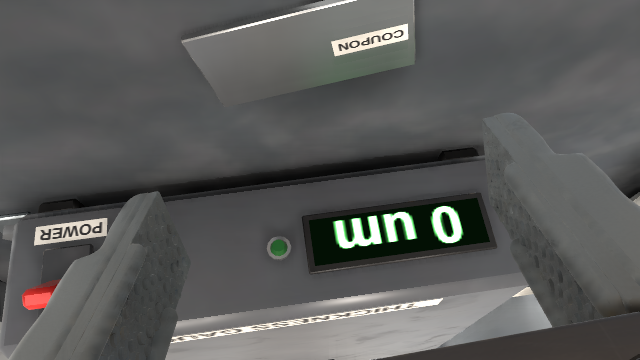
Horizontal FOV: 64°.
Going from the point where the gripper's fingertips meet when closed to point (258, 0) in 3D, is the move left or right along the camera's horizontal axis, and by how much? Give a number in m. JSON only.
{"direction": "left", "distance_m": 0.021}

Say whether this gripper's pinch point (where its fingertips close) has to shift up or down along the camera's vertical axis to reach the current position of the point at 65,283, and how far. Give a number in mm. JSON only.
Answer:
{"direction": "down", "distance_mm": 19}

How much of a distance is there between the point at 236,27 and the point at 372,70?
0.180 feet

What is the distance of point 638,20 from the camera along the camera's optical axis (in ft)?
0.62

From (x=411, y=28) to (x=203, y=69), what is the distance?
2.85 inches

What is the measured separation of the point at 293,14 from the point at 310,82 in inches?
1.42

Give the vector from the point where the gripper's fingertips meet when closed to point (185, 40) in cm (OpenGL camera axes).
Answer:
(-4.5, 4.9, -0.9)

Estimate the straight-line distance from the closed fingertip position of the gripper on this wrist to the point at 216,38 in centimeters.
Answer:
6.2

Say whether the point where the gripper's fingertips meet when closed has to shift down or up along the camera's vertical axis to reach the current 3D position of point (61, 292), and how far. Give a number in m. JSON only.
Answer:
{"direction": "down", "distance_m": 0.021}

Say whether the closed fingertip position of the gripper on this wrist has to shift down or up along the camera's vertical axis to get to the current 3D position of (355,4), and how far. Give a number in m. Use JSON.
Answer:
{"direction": "up", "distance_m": 0.059}

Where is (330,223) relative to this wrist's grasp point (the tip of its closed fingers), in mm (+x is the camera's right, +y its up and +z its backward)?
(3, -15, -82)

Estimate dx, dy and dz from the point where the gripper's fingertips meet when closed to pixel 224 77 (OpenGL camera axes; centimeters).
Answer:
(-3.6, 4.1, -2.8)

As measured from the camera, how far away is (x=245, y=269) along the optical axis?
229mm

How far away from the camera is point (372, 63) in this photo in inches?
7.34

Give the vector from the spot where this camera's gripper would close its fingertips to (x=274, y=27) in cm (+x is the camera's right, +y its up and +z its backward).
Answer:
(-1.6, 5.3, -0.9)

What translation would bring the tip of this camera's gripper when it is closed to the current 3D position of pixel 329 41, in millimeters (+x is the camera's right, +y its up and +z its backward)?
(1, 51, -19)

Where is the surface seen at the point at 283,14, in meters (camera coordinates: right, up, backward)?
(-0.011, 0.052, -0.159)

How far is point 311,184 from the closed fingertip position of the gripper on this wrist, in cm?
9.4

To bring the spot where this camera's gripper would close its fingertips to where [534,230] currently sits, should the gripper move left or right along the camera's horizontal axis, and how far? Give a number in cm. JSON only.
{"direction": "right", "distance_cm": 4.6}

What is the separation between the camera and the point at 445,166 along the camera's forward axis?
0.25m
